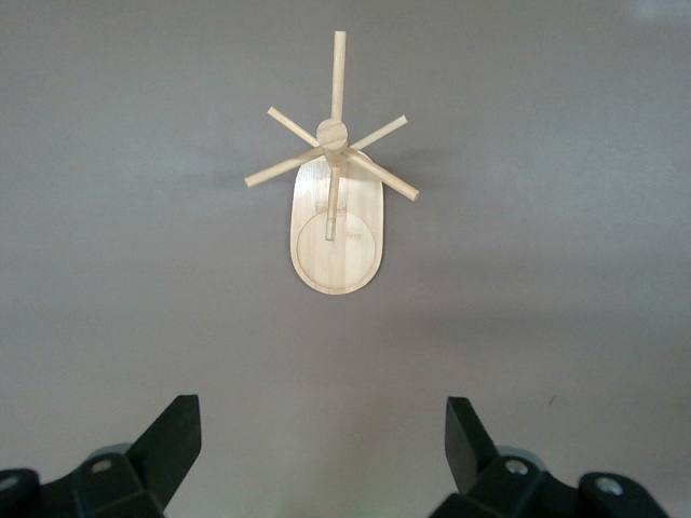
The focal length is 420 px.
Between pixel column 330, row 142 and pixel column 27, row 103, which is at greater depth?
Pixel column 27, row 103.

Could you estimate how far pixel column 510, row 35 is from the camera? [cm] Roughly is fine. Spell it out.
Sixty centimetres.

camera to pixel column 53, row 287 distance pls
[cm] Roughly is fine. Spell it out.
Sixty-five centimetres.

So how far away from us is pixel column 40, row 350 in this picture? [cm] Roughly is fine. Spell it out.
Sixty-six centimetres.

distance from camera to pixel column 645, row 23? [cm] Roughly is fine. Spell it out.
Sixty centimetres.

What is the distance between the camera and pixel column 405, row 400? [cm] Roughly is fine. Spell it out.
Sixty-seven centimetres.

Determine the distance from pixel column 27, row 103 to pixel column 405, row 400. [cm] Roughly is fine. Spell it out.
Seventy-three centimetres.

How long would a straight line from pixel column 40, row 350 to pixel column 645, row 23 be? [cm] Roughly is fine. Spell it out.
One hundred four centimetres.

